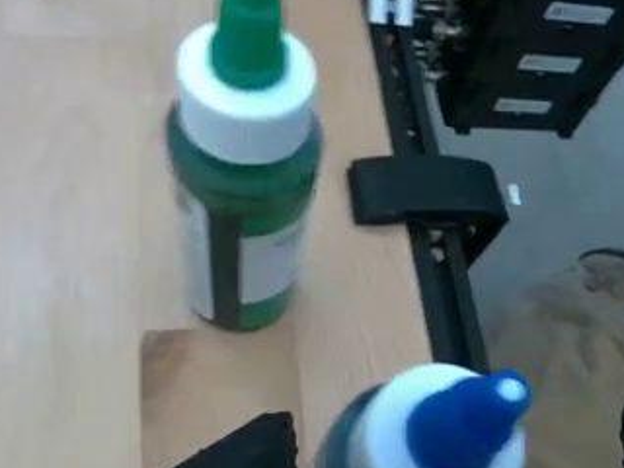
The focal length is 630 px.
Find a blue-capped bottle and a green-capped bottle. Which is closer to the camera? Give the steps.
Blue-capped bottle: pixel (420, 461), depth ≈ 8.8 cm
Green-capped bottle: pixel (242, 119), depth ≈ 11.2 cm
Compare the depths: 8.8 < 11.2
Closer: blue-capped bottle
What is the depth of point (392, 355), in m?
0.199
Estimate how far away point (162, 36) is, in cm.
23.2
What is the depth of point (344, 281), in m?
0.206
